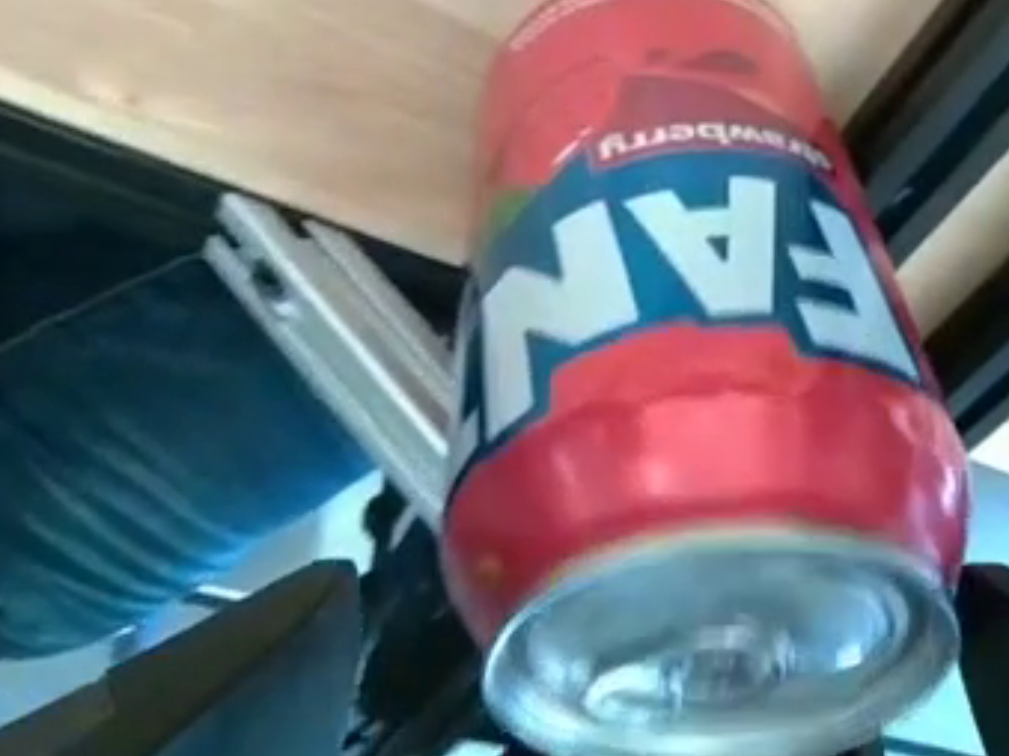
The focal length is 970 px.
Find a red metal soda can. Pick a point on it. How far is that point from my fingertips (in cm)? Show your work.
Where the fingertips would meet: pixel (661, 606), depth: about 10.9 cm
Red metal soda can: pixel (706, 510), depth: about 9.8 cm
Ahead = object depth - fingertip depth = 9.8 - 10.9 = -1.1 cm
Right of the fingertips: about 0.4 cm
Down from the fingertips: about -1.2 cm
Distance = sqrt(ahead^2 + right^2 + down^2) = sqrt((-1.1)^2 + 0.4^2 + (-1.2)^2) = 1.7 cm
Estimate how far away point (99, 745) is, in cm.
6.4
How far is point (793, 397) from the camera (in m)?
0.102
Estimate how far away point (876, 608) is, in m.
0.105
